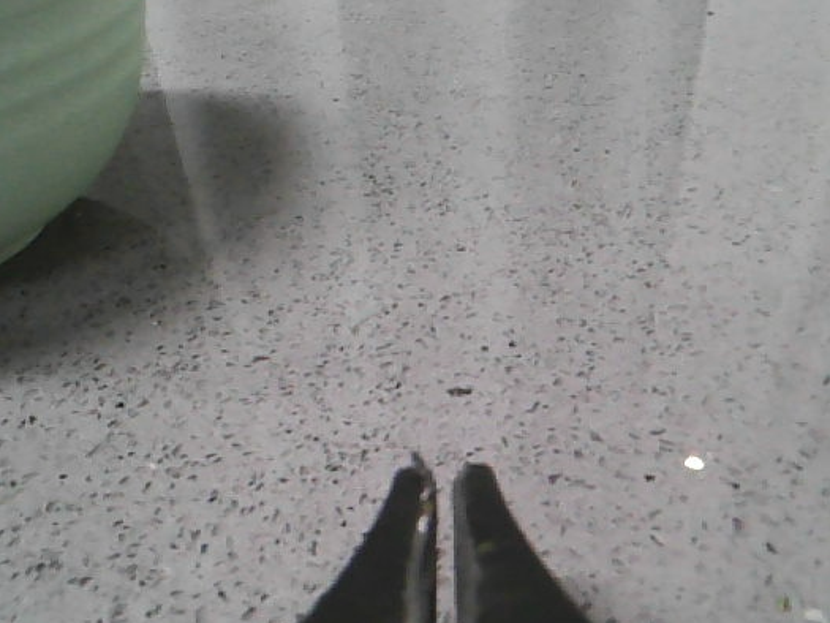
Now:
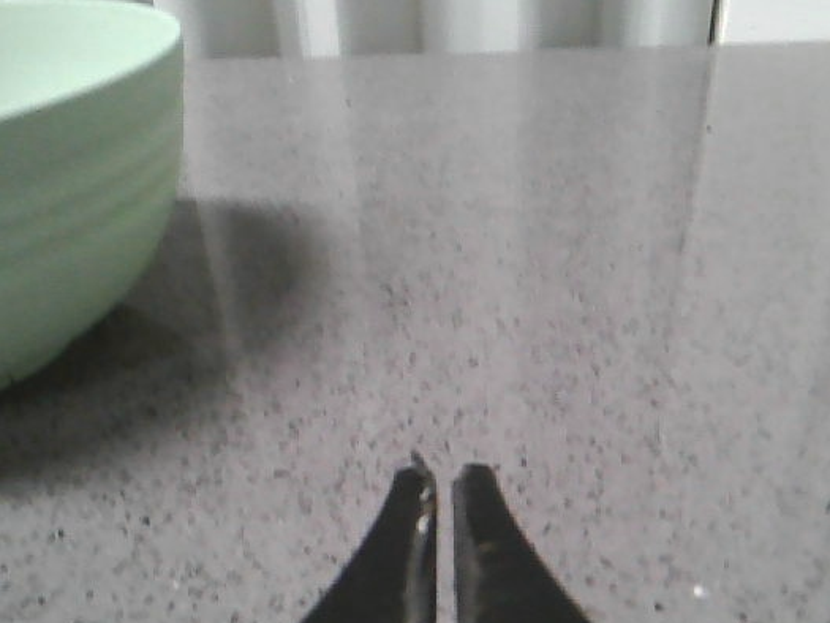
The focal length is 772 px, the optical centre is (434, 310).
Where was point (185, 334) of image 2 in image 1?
[159, 224]
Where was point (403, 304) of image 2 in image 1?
[388, 193]
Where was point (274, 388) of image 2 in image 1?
[253, 277]
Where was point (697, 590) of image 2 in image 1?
[690, 460]
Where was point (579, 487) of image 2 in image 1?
[569, 366]
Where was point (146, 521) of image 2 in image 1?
[120, 406]
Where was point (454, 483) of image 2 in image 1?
on the gripper
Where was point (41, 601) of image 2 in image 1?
[13, 484]
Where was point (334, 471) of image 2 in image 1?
[316, 356]
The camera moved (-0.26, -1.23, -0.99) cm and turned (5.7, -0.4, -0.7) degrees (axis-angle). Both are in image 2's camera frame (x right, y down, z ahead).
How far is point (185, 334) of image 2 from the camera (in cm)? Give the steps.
In image 1: (159, 224)
Lens distortion: small
Without the rotation = (159, 224) rotated by (-5.7, 0.4, 0.7) degrees = (167, 298)
Disparity in y = 298 − 334 = -36 px
Pixels from centre = 298 − 310 = -12 px
Depth = (focal length × move down − pixels from centre × move ahead) / disparity = (772 × (-1.23) − (-12) × (-0.99)) / (-36) = (-949.56 − 11.88) / (-36) = -961.44 / (-36) = 26.7 cm
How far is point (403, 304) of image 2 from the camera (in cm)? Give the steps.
In image 1: (388, 193)
Lens distortion: small
Without the rotation = (388, 193) rotated by (-5.7, 0.4, 0.7) degrees = (395, 270)
Disparity in y = 270 − 304 = -34 px
Pixels from centre = 270 − 310 = -40 px
Depth = (focal length × move down − pixels from centre × move ahead) / disparity = (772 × (-1.23) − (-40) × (-0.99)) / (-34) = (-949.56 − 39.6) / (-34) = -989.16 / (-34) = 29.1 cm
